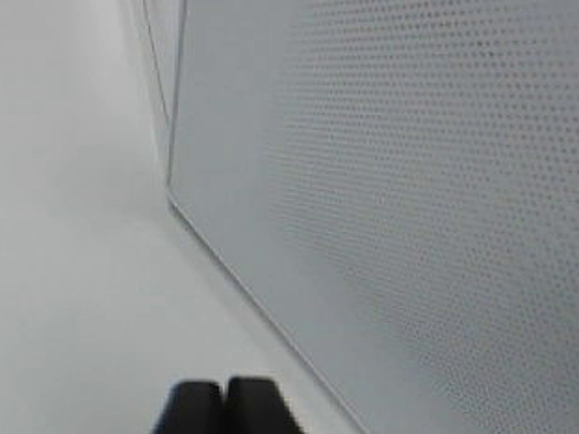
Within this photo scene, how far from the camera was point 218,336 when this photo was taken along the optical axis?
0.354 metres

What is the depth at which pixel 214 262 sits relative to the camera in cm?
37.1

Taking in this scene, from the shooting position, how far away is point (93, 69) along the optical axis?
41.4cm

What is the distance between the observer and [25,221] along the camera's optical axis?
36.7cm

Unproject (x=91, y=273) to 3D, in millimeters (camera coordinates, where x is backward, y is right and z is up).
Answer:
(-359, -79, -23)

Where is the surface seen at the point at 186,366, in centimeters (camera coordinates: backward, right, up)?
(-34.5, -3.9, -5.7)

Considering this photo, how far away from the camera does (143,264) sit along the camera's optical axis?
0.366 metres

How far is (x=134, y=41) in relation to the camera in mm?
426

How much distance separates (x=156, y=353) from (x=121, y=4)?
0.182m

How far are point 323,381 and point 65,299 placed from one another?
104 millimetres

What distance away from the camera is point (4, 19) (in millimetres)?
422

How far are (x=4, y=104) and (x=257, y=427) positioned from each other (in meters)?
0.328

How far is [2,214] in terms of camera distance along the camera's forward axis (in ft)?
1.205

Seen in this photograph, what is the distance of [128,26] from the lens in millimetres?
431

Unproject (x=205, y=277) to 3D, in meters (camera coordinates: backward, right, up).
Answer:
(-0.367, -0.034, -0.024)
